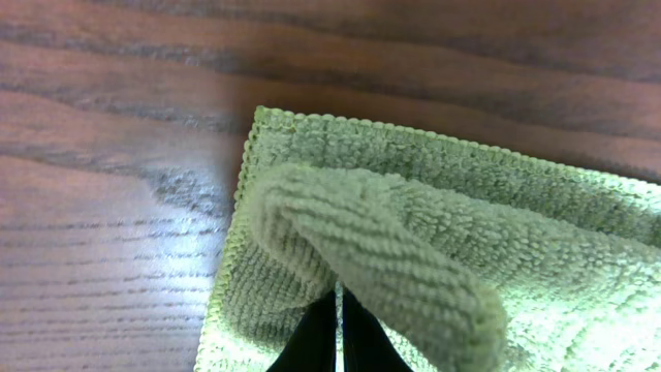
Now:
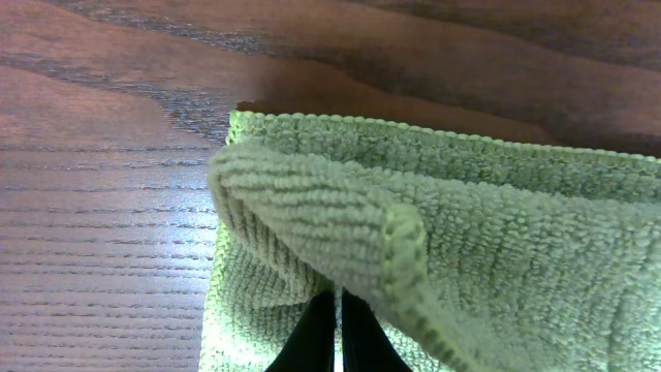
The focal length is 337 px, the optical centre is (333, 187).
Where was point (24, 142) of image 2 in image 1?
[12, 221]
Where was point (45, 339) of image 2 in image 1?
out of view
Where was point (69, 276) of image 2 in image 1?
[62, 342]
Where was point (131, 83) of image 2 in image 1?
[118, 164]
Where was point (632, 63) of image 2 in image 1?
[582, 131]
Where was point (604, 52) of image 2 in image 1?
[558, 122]
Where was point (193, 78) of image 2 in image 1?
[178, 158]
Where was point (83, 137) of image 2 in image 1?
[72, 215]
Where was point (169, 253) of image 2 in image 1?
[161, 315]
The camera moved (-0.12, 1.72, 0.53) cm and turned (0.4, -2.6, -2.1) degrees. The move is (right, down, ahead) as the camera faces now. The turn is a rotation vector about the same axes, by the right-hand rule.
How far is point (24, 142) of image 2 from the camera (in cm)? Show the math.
In image 1: (12, 221)
Lens distortion: small
Without the rotation = (12, 221) rotated by (-0.4, 2.6, 2.1) degrees = (39, 211)
Shift in y = 211 − 142 = 69 px
Pixels from centre = 211 − 187 = 24 px
Depth = (focal length × move down − pixels from centre × move ahead) / shift = (337 × 1.72 − 24 × 0.53) / 69 = (579.64 − 12.72) / 69 = 566.92 / 69 = 8.2 cm
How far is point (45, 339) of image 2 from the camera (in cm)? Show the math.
In image 1: out of view, so can't triangulate
Estimated depth ≈ 9.8 cm
